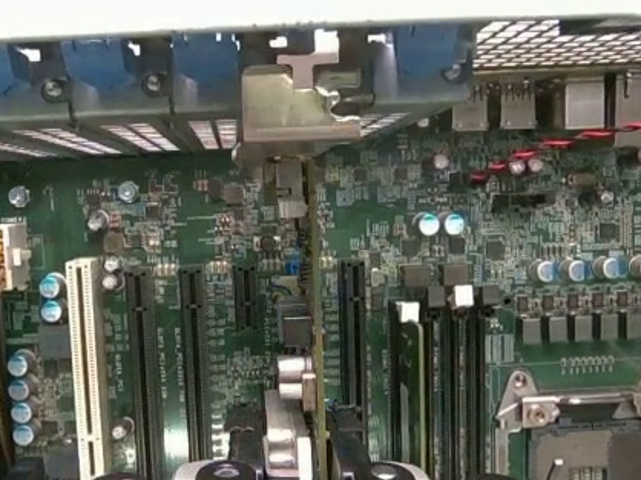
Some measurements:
**What is the distance between the camera and pixel (419, 14), in cm? Round it. Leave out the unit.**
8

**Which of these two is further from the camera: pixel (615, 184), pixel (19, 26)?**
pixel (615, 184)

**From the camera, how far is pixel (351, 2), in cm? Round it. Leave out the unit.**
8

**camera to pixel (427, 121) distance pls
[cm] Round it. Leave out the unit.**
23

**Measure pixel (427, 121) to pixel (615, 184), straight line. [cm] Round it. Leave out the unit.**
8

**How far apart are pixel (218, 422) and pixel (19, 26) in real space, point to point, in cm? Round it. Leave out the unit.**
19

**What's the z-distance of pixel (218, 422) from the camera, in cm? Round it. Leave out the unit.**
23

